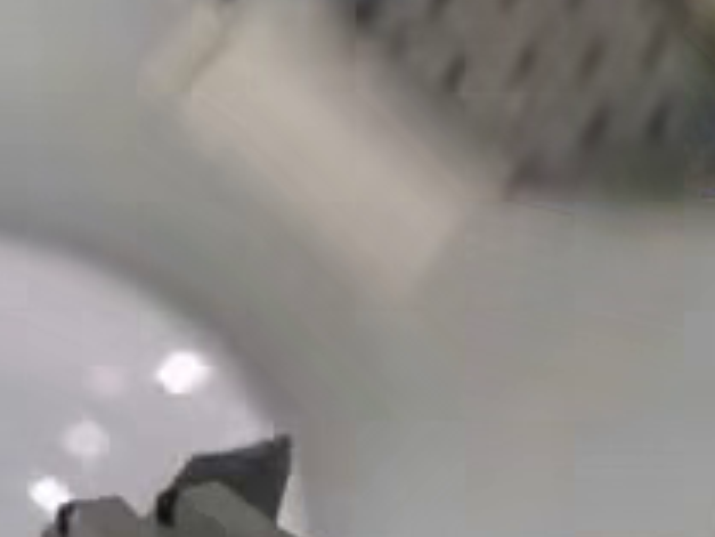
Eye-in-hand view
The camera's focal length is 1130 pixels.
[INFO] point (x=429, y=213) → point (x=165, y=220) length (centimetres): 20.2
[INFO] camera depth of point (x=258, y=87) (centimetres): 27.8
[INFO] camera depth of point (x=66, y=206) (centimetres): 46.2
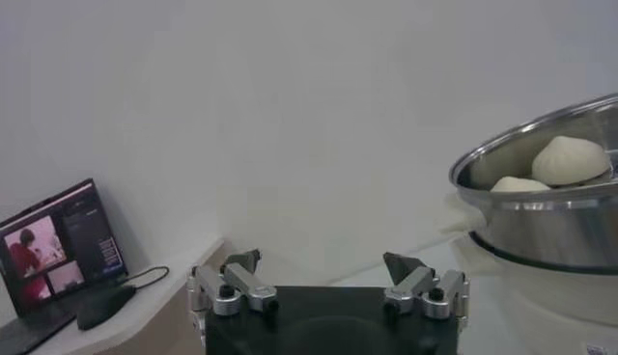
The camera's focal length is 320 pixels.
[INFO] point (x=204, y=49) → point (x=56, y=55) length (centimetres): 37.6
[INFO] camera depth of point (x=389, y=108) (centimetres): 66.2
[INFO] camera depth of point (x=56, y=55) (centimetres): 75.0
